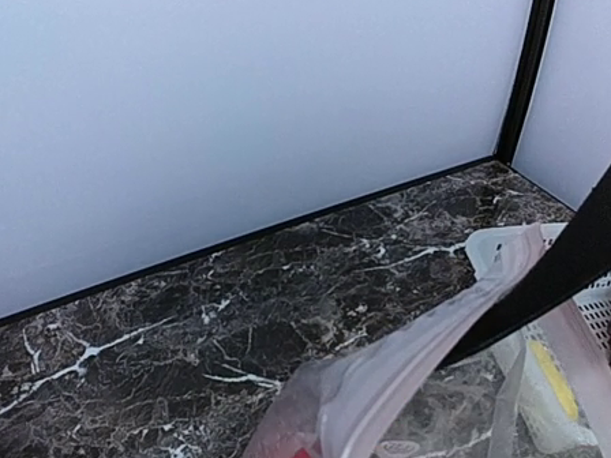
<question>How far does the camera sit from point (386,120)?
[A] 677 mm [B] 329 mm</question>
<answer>[A]</answer>
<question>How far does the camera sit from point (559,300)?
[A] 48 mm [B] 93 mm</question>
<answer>[B]</answer>
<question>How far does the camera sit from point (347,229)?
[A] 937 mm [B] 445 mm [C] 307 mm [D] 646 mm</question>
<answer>[D]</answer>
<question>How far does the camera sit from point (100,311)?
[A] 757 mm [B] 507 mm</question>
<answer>[B]</answer>
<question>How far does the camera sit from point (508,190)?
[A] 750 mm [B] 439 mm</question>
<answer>[A]</answer>
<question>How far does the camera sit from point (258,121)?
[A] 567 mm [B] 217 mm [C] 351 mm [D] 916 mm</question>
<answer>[A]</answer>
